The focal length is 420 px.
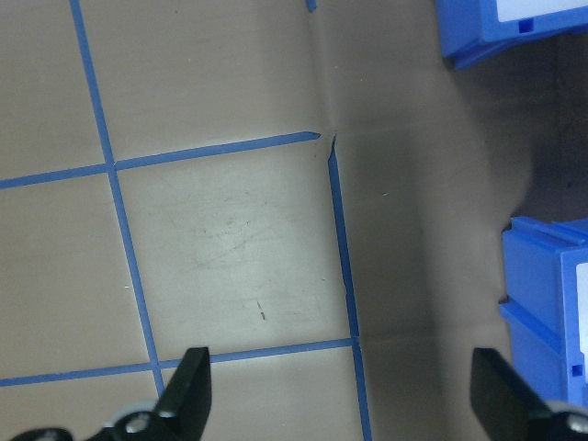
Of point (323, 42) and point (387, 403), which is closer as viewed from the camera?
point (323, 42)

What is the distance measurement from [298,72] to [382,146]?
117 mm

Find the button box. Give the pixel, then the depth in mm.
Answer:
(537,303), 396 mm

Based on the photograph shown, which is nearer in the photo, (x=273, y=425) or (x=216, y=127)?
(x=216, y=127)

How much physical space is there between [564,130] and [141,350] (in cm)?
52.5

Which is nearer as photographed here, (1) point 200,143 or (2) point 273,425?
(1) point 200,143

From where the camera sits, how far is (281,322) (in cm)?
48.7

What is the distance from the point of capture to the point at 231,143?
454mm

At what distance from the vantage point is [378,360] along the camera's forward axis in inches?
19.30

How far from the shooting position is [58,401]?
52.0 cm

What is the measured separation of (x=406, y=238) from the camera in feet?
1.519

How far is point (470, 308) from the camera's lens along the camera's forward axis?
0.474 metres

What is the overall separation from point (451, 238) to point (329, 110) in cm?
19.0

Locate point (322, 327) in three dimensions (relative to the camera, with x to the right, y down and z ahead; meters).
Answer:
(0.029, 0.122, 0.486)

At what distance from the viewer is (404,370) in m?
0.491

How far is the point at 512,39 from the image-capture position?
0.296 m

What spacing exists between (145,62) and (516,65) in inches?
14.93

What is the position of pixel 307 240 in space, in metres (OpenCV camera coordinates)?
(0.010, 0.021, 0.469)
